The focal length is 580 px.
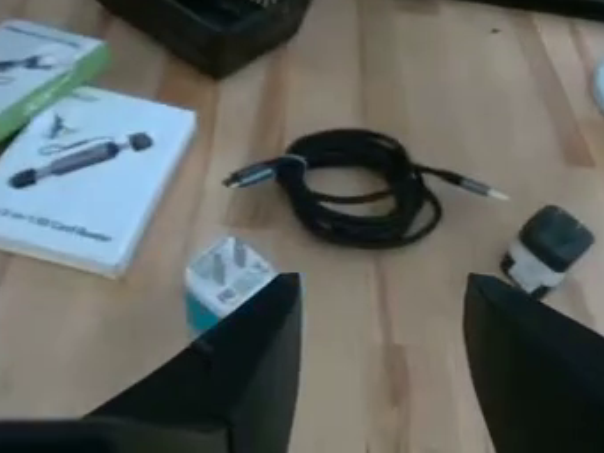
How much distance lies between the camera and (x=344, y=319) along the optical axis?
0.295 m

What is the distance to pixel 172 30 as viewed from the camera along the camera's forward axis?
38.5cm

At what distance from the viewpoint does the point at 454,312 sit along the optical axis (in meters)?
0.305

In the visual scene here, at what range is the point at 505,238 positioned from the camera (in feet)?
1.115

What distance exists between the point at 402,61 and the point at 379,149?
4.61 inches

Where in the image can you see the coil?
(351, 186)

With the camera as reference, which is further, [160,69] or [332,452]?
[160,69]

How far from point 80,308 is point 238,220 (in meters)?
0.092

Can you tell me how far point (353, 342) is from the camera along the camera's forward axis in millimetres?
288

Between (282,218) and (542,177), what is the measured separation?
7.12 inches

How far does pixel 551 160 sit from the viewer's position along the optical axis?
1.272 feet

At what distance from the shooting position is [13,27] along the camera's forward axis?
1.227 ft

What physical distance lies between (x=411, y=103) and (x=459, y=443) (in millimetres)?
237

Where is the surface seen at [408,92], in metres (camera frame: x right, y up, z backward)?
(0.078, 0.098, -0.414)

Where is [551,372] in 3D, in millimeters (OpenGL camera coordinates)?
(32, -19, -72)

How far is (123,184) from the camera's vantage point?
31.4cm

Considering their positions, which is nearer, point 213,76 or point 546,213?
point 546,213

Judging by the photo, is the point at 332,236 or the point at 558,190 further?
the point at 558,190
